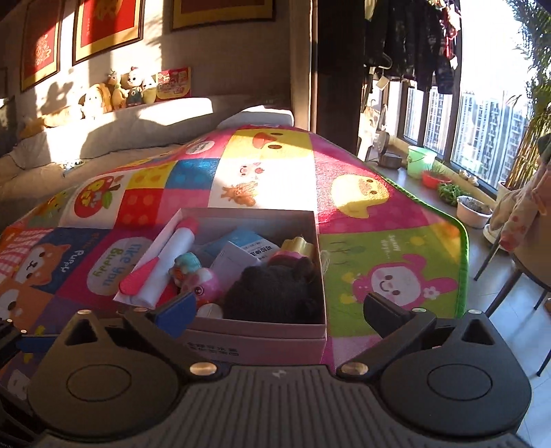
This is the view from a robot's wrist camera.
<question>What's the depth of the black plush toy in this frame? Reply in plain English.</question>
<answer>That's 8.6 in.</answer>
